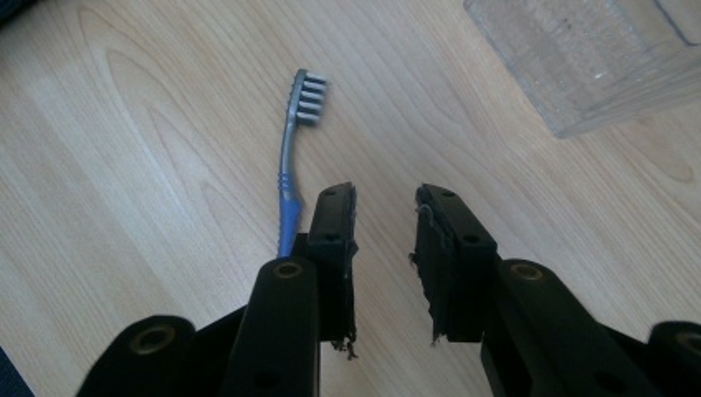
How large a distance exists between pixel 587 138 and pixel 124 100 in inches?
10.10

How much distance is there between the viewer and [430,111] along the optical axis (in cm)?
19.9

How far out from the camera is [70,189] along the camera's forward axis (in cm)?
18.5

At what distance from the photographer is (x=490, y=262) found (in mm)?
76

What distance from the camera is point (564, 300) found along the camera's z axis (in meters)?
0.06

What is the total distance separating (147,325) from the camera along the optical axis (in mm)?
60

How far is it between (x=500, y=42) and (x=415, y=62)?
47mm

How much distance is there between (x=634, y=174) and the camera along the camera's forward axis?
0.666 feet

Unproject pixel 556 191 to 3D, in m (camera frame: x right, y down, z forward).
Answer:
(0.116, -0.005, 0.200)

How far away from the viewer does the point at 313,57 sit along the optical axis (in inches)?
7.77

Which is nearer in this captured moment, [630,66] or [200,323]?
[630,66]

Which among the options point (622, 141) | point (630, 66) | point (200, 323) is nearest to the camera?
point (630, 66)

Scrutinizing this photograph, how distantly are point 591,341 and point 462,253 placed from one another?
2.7cm

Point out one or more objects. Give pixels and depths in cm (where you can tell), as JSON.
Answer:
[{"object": "blue-and-grey toothbrush", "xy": [288, 210], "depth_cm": 18.2}, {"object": "wooden bench", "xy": [124, 166], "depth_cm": 18.7}, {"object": "clear ribbed container", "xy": [579, 57]}]

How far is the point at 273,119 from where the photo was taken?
194 millimetres

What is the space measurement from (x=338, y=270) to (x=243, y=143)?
134mm

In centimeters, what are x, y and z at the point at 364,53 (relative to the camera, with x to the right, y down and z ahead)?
(0.9, -8.1, 19.9)
